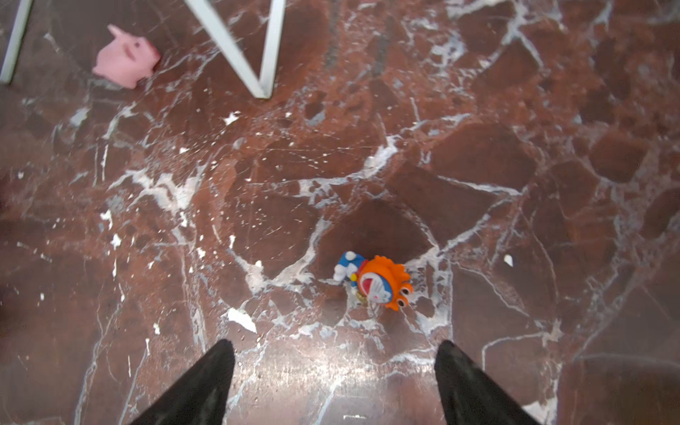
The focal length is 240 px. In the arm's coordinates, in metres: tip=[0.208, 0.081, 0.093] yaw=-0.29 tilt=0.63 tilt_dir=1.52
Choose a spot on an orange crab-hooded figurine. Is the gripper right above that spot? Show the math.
Orange crab-hooded figurine: at (379, 278)
Where the gripper would land: (348, 303)
Offset right in the image ≈ 0.022 m
Offset up in the image ≈ 0.020 m
Image right, in the arm's axes = (cos(yaw), sin(yaw)) = (cos(-0.29), sin(-0.29)) = (0.958, -0.286)
Image up, in the arm's axes = (-sin(yaw), cos(yaw)) = (0.286, 0.958)
Move = offset right × image right + offset up × image up = 0.022 × (0.958, -0.286) + 0.020 × (0.286, 0.958) = (0.027, 0.013) m
Target = tip + move = (0.208, 0.081) + (0.027, 0.013) = (0.235, 0.094) m
Distance to move = √(0.027² + 0.013²) = 0.030 m
Lined up (within 0.02 m)? 0.030 ≥ 0.02, so no
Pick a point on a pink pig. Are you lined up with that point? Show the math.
Pink pig: at (128, 59)
Where the gripper would land: (348, 303)
Offset right in the image ≈ -0.183 m
Offset up in the image ≈ 0.190 m
Image right, in the arm's axes = (cos(yaw), sin(yaw)) = (cos(-0.29), sin(-0.29)) = (0.958, -0.286)
Image up, in the arm's axes = (-sin(yaw), cos(yaw)) = (0.286, 0.958)
Move = offset right × image right + offset up × image up = -0.183 × (0.958, -0.286) + 0.190 × (0.286, 0.958) = (-0.121, 0.234) m
Target = tip + move = (0.208, 0.081) + (-0.121, 0.234) = (0.087, 0.315) m
Distance to move = √((-0.121)² + 0.234²) = 0.263 m
Lined up (within 0.02 m)? 0.263 ≥ 0.02, so no
